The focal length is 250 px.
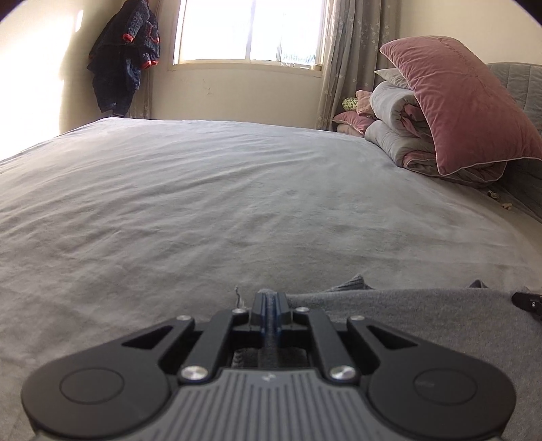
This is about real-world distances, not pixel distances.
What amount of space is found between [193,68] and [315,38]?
1164mm

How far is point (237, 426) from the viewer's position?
42mm

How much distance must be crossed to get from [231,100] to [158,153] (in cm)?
182.1

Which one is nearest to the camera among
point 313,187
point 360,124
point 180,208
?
point 180,208

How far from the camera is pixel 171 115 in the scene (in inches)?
80.55

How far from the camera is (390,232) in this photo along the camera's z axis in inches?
11.62

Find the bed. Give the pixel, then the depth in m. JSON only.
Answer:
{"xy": [237, 204], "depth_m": 0.317}

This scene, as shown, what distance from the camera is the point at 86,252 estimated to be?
194 millimetres

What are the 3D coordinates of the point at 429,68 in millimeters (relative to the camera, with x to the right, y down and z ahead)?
(498, -531, 532)

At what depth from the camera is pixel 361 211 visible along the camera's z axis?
0.343 meters

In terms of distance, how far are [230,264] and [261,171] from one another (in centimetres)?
27.7

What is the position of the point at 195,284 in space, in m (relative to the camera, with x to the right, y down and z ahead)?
(-0.055, 0.034, 0.184)

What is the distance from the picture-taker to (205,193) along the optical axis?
1.094ft

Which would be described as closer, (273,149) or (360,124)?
(273,149)

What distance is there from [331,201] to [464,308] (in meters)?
0.248

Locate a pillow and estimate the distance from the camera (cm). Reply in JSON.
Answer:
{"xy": [464, 112], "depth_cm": 46.2}

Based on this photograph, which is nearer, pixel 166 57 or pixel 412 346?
pixel 412 346

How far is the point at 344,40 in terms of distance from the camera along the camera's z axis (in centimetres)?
156.7

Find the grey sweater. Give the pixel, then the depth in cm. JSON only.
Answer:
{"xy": [407, 315], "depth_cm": 15.2}

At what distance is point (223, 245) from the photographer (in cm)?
23.3
